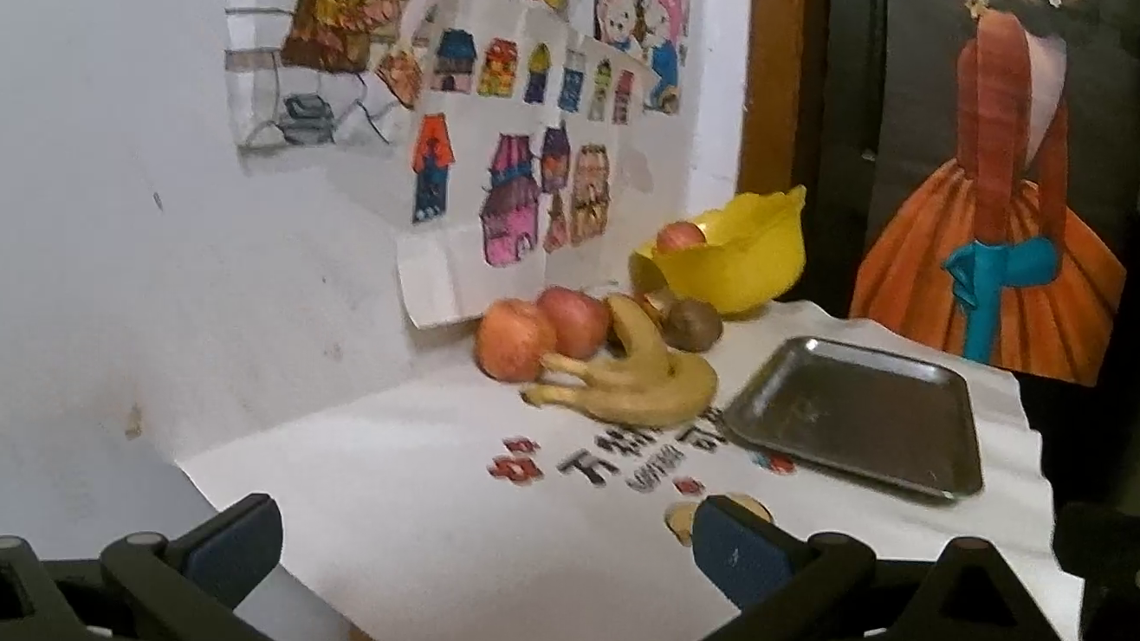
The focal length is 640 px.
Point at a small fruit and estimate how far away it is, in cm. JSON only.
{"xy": [517, 335], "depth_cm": 47.4}
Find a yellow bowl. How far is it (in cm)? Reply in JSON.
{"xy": [748, 262], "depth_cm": 63.7}
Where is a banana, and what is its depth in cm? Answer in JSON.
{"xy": [676, 398], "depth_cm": 43.9}
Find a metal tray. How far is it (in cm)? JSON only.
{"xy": [873, 414], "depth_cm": 47.1}
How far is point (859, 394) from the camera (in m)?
0.512
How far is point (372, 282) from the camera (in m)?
0.430
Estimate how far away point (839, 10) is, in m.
0.842
